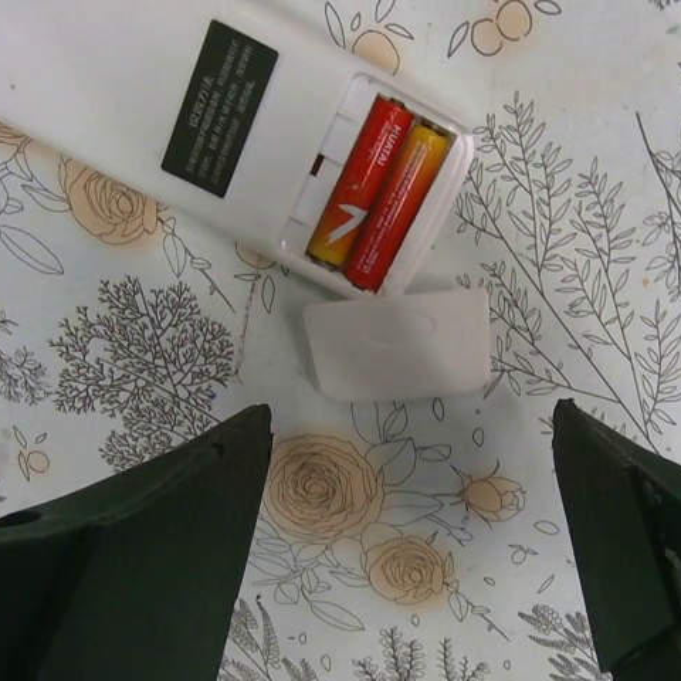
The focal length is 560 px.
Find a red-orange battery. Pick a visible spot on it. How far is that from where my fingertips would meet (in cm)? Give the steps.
Where the fingertips would meet: pixel (411, 418), depth: about 14.9 cm
Red-orange battery: pixel (385, 128), depth: about 13.7 cm
Forward = object depth - fingertip depth = 13.7 - 14.9 = -1.2 cm
Right of the fingertips: about -0.6 cm
Down from the fingertips: about -7.3 cm
Total distance = sqrt(forward^2 + right^2 + down^2) = sqrt((-1.2)^2 + (-0.6)^2 + (-7.3)^2) = 7.4 cm
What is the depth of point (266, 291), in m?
0.162
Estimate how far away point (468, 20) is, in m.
0.142
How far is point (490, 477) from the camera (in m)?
0.176
